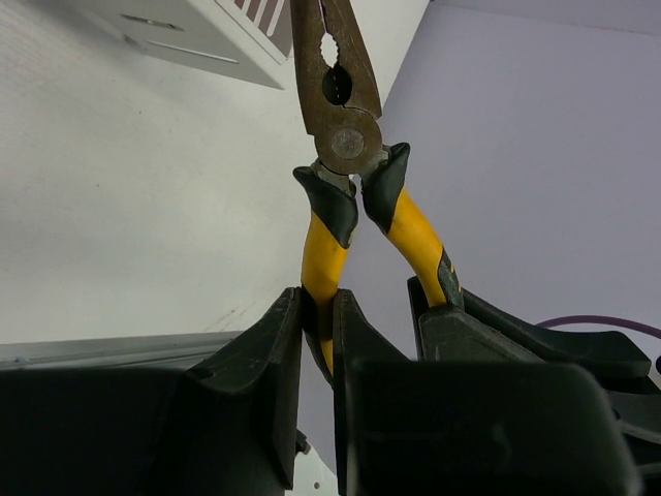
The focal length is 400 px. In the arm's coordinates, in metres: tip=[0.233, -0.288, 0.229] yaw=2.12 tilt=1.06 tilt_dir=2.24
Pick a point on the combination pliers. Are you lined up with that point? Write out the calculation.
Combination pliers: at (341, 135)
Where the gripper would land, going straight down: (317, 297)
Offset right in the image ≈ 0.011 m
Offset up in the image ≈ 0.060 m
Image right, in the arm's axes = (cos(yaw), sin(yaw)) = (cos(2.12), sin(2.12)) = (-0.522, 0.853)
Image up, in the arm's axes = (-sin(yaw), cos(yaw)) = (-0.853, -0.522)
Move = offset right × image right + offset up × image up = 0.011 × (-0.522, 0.853) + 0.060 × (-0.853, -0.522) = (-0.057, -0.022) m
Goal = tip + move = (0.233, -0.288) + (-0.057, -0.022) = (0.176, -0.310) m
Length of the move = √((-0.057)² + (-0.022)²) = 0.061 m
Lined up (within 0.02 m)? 0.061 ≥ 0.02, so no
